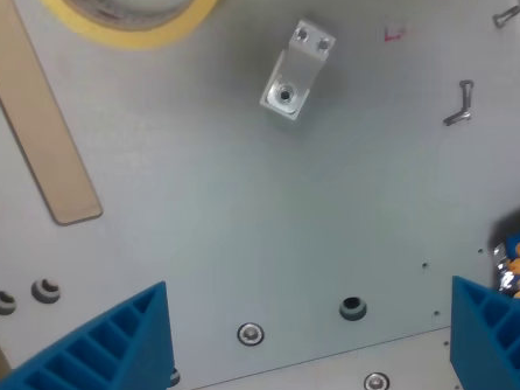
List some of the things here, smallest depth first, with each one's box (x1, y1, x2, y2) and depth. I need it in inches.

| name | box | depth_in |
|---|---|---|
| metal bracket | [260, 20, 336, 120] | 15.2 |
| metal screw | [31, 279, 62, 305] | 18.1 |
| metal screw | [237, 323, 265, 347] | 18.7 |

